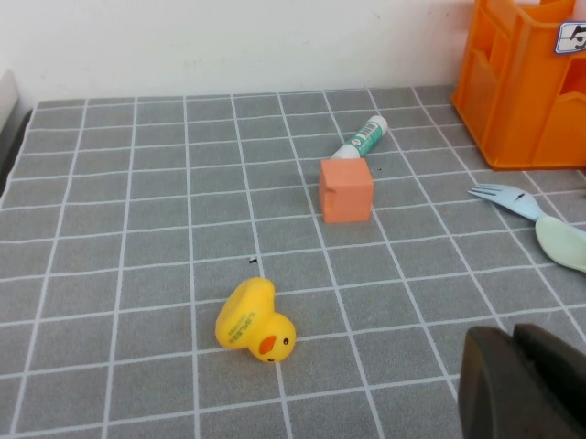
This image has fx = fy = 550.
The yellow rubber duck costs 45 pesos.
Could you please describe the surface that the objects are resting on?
They are resting on a grey tiled surface with light grout lines.
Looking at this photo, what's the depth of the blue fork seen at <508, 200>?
455 millimeters
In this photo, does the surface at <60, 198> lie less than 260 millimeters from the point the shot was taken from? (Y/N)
N
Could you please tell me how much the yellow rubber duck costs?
45 pesos
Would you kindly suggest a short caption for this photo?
Toy duck and small items on grey tiles
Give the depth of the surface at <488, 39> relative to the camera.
519 millimeters
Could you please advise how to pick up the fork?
Grip it gently by the handle.
